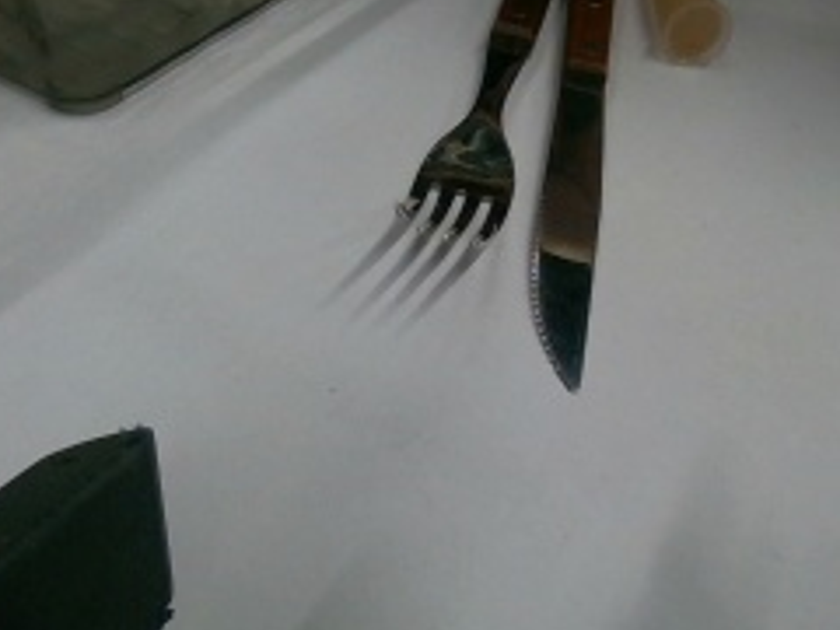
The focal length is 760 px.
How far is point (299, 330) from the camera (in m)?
0.15
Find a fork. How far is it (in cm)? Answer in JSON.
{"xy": [467, 169], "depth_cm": 18.8}
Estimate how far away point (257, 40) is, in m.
0.21
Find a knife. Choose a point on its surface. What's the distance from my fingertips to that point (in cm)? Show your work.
Where the fingertips would meet: pixel (538, 449), depth ≈ 11.2 cm
Knife: pixel (565, 257), depth ≈ 17.5 cm
Ahead = object depth - fingertip depth = 17.5 - 11.2 = 6.3 cm
Right of the fingertips ≈ 1.2 cm
Down from the fingertips ≈ -4.1 cm
Total distance = √(ahead² + right² + down²) = √(6.3² + 1.2² + (-4.1)²) = 7.6 cm
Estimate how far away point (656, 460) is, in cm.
14.6
